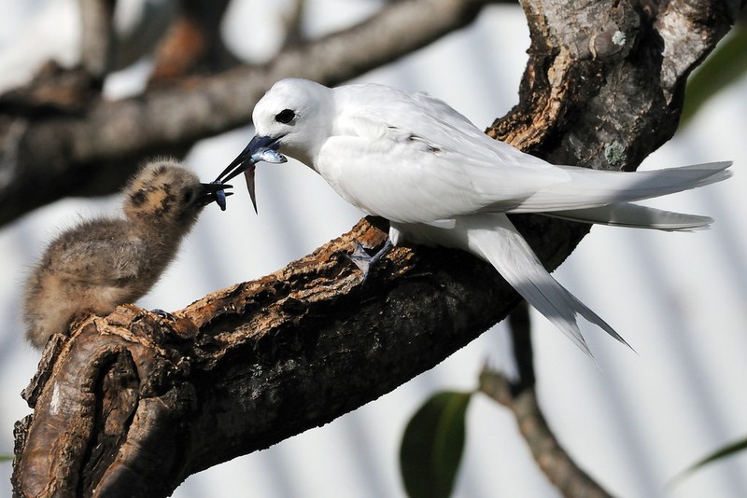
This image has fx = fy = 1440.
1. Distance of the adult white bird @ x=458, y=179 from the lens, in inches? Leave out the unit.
30.4
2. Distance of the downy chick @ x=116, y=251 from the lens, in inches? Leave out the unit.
33.1
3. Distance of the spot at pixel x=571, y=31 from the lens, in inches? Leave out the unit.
31.6
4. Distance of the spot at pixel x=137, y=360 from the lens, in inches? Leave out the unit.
26.6
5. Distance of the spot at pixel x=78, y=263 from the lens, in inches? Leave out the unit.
32.2
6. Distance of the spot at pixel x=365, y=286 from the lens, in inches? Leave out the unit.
28.3
